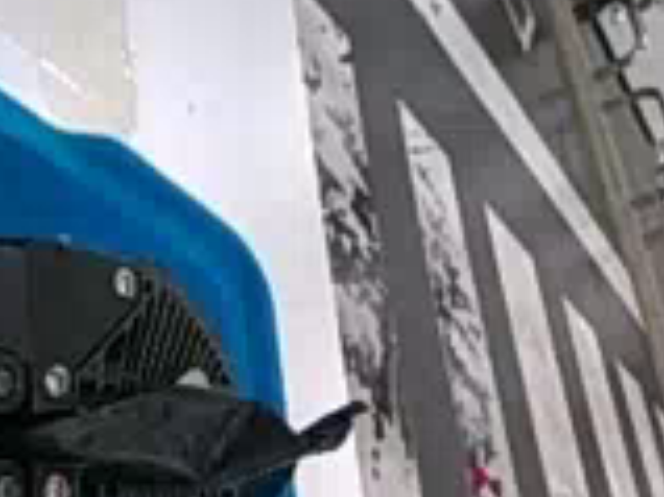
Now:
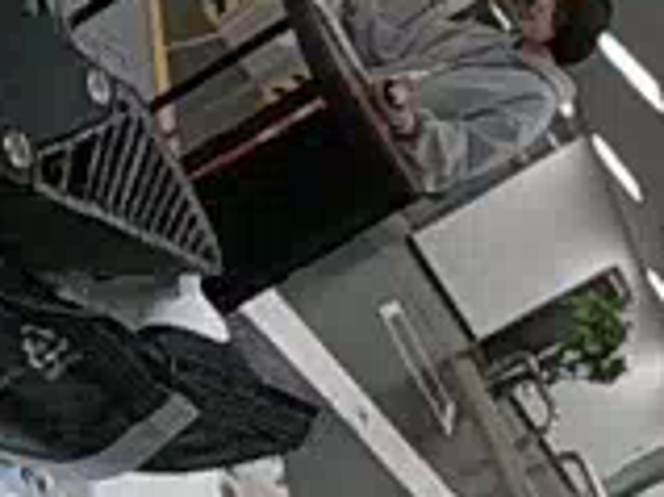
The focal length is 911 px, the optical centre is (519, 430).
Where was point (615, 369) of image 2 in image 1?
out of view
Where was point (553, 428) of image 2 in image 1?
[636, 60]
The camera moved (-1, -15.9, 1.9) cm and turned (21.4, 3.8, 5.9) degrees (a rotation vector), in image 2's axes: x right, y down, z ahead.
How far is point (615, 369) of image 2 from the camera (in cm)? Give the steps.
In image 1: out of view, so can't triangulate
Depth: about 897.7 cm
